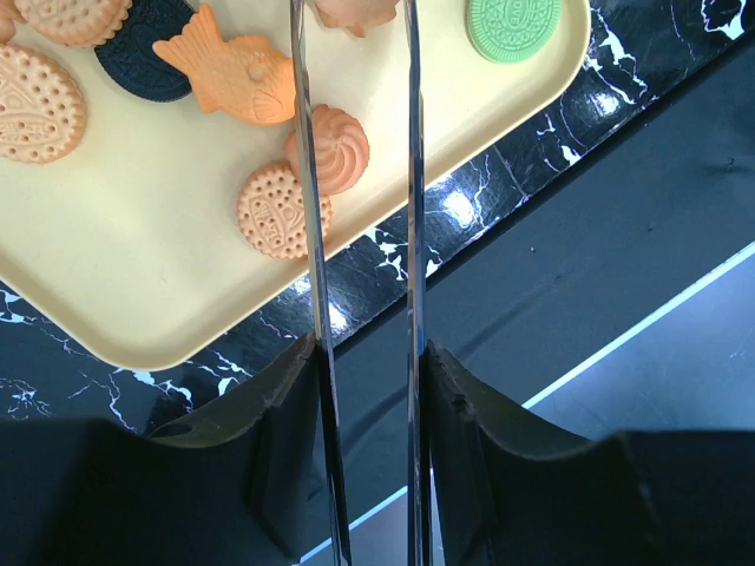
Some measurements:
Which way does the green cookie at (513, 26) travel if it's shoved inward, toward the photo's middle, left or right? Left
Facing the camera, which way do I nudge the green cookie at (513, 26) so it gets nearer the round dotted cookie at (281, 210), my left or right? Right
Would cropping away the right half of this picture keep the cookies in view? Yes
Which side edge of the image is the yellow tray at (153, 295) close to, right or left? Left
